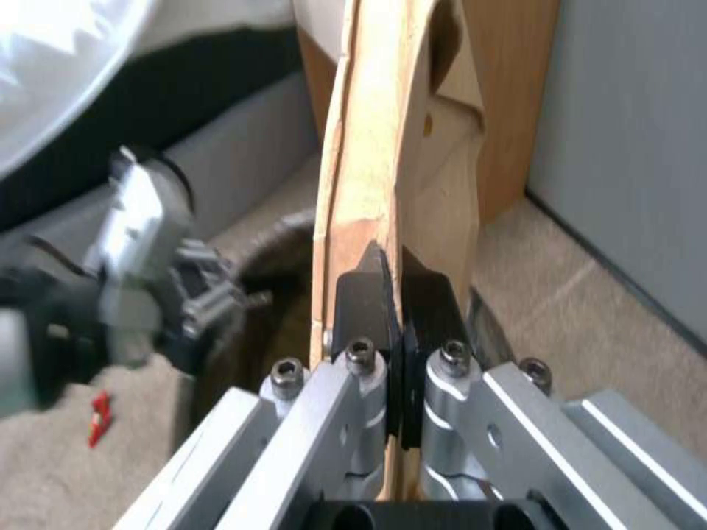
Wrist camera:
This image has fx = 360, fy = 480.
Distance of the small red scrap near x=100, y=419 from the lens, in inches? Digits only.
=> 27.2
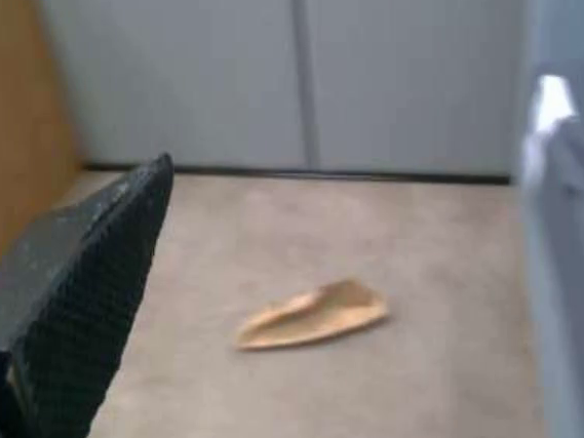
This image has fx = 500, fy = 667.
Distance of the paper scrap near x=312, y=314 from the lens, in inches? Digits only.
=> 31.1
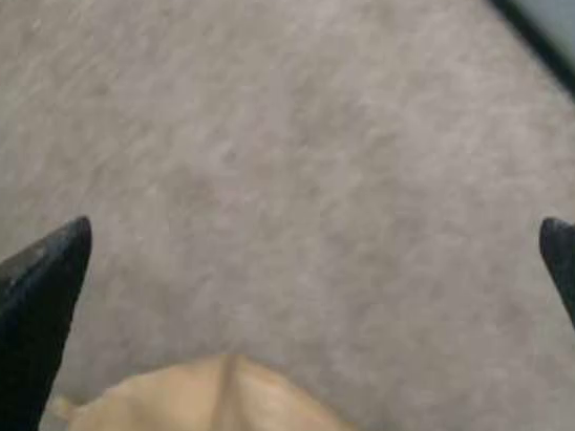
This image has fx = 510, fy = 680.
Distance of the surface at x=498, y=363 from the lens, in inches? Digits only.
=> 12.7
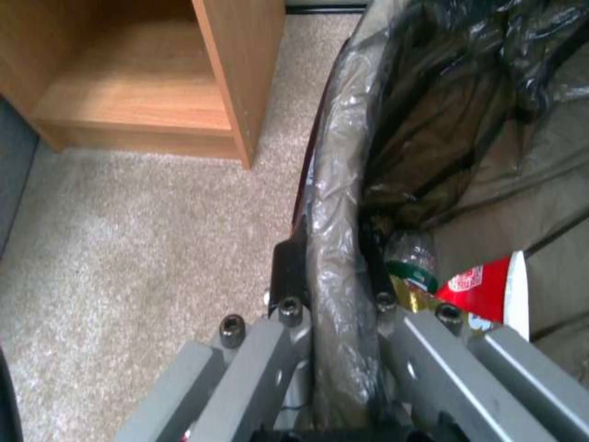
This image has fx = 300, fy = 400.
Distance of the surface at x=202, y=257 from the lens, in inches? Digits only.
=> 18.2
